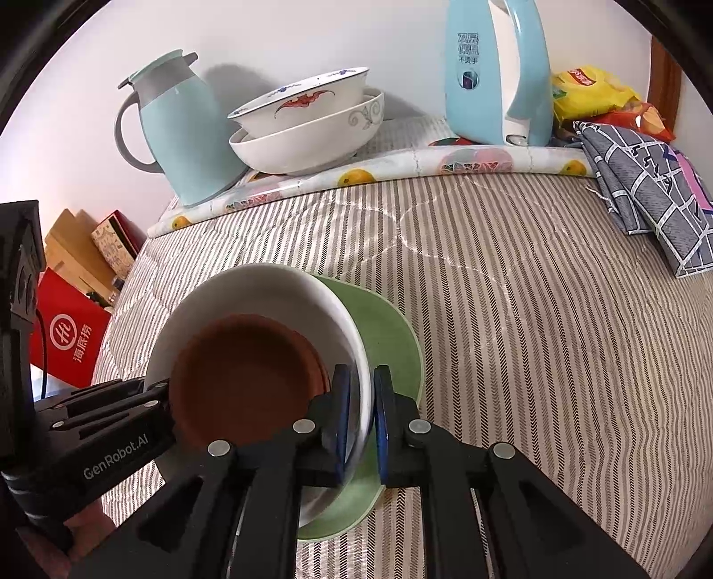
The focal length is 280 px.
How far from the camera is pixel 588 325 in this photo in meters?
0.146

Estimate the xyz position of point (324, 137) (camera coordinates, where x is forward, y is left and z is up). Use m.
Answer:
(0.227, 0.037, 0.159)

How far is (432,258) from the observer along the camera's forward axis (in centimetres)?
20.2

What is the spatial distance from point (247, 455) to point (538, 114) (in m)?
0.368

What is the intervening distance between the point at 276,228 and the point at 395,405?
0.225 meters

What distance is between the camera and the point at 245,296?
0.134 metres

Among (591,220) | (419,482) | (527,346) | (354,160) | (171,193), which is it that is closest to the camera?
(419,482)

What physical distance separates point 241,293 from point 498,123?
30.1 cm

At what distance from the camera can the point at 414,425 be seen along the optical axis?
7.8 cm

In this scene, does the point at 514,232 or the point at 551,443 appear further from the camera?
the point at 514,232

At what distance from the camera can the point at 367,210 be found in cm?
24.6

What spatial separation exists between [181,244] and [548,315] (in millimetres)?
404

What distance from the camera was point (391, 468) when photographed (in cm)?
6.4

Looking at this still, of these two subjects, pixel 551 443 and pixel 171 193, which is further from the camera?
pixel 171 193

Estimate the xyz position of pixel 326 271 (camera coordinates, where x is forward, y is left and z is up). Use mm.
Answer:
(217, 28, 26)

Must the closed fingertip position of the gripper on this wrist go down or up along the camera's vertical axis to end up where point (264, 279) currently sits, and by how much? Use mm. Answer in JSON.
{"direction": "up", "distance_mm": 48}

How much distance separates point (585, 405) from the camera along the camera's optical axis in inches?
4.76

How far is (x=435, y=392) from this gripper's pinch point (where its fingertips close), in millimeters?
50

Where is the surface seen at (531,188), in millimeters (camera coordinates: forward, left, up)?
(223, -172, 117)

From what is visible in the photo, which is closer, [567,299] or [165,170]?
[567,299]

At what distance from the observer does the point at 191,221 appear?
1.000 feet

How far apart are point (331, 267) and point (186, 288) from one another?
167 millimetres

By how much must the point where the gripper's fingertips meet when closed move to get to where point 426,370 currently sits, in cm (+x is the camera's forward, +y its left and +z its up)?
(3.1, -3.8, -0.5)

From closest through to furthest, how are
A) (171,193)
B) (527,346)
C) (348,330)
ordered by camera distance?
(348,330), (527,346), (171,193)

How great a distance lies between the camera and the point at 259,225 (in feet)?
0.895

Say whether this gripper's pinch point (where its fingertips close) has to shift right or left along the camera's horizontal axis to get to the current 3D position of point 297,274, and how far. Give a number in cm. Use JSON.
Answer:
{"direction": "left", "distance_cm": 2.9}

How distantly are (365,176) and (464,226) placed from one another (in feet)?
0.365
